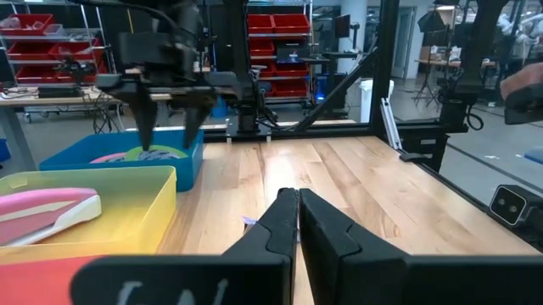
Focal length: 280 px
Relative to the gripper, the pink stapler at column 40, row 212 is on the left.
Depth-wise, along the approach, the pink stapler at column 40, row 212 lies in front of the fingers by 21.3 centimeters.
